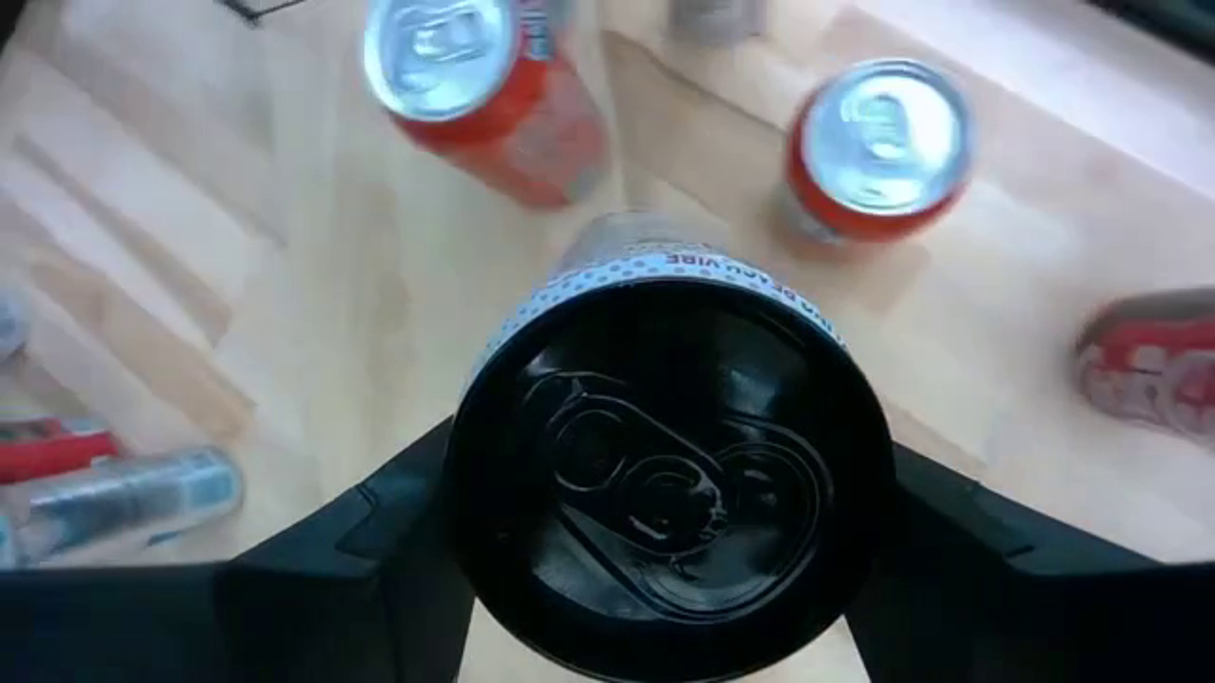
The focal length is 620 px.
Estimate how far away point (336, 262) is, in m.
0.344
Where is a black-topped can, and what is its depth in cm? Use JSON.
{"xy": [669, 480], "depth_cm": 7.7}
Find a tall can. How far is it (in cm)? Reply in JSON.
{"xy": [879, 152], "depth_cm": 21.0}
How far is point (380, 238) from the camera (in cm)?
33.8
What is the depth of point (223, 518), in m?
0.415
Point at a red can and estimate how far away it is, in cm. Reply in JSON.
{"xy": [1145, 348], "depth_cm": 24.1}
